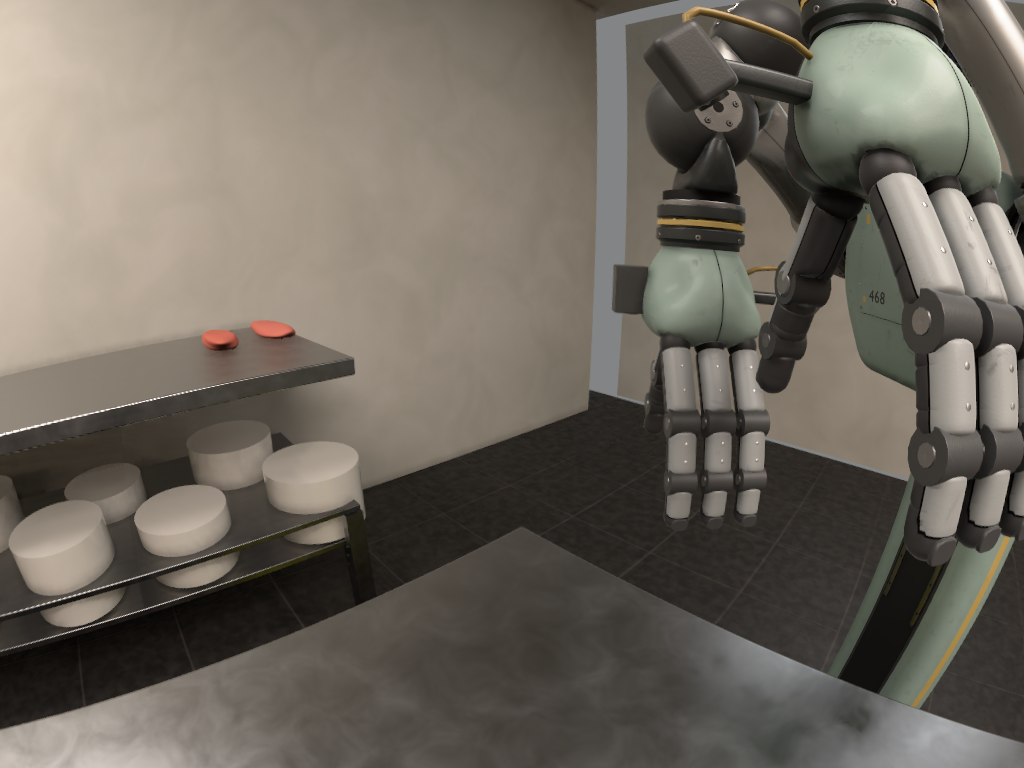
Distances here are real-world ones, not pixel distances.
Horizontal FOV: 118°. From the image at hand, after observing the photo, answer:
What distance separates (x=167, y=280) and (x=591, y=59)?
2903 mm

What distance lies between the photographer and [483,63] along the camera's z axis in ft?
7.58

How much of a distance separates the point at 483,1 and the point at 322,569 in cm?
293.5

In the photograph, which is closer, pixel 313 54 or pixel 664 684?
pixel 664 684

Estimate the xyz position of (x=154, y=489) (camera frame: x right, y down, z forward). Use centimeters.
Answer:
(-125.4, 37.0, 140.8)

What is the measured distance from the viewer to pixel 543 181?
9.245 ft

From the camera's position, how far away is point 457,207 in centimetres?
244.1

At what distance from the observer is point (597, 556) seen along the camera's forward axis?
1911 mm

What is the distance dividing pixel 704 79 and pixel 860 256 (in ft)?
2.02

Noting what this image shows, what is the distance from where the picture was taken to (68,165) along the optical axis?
1.16 m

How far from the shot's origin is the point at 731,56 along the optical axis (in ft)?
0.80

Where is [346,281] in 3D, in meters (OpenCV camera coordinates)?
(-0.741, -0.459, 2.116)

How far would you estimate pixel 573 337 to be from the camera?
10.905 ft

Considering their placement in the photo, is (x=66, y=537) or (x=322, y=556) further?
(x=322, y=556)

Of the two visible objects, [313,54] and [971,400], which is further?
[313,54]

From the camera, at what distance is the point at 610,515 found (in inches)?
87.21

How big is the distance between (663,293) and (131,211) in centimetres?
194.9

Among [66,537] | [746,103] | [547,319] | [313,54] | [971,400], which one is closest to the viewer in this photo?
[971,400]

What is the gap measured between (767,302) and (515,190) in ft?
8.54

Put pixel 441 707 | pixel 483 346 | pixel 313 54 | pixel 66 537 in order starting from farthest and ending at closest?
pixel 483 346 > pixel 313 54 > pixel 66 537 > pixel 441 707

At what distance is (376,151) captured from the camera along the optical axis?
205.1cm

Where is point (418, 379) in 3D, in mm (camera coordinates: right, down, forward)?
(-478, -23, 2517)

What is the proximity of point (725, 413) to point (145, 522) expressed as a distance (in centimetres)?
147.0
